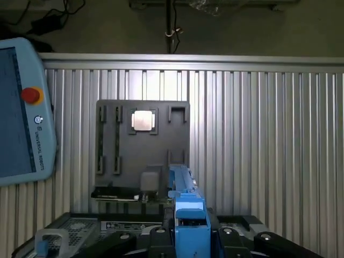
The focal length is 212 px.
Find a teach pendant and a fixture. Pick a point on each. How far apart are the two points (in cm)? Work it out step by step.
Teach pendant: at (21, 107), depth ~ 43.1 cm
Fixture: at (142, 142), depth ~ 46.1 cm
Offset across the image ~ 25.7 cm
Depth offset = 46.1 - 43.1 = 3.0 cm
Straight-line distance = sqrt(offset across the image**2 + depth offset**2) = sqrt(25.7**2 + 3.0**2) = 25.9 cm
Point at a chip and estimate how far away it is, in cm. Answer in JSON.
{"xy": [144, 120], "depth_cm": 45.0}
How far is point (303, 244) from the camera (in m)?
0.474
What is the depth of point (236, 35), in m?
1.325
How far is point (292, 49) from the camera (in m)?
1.338
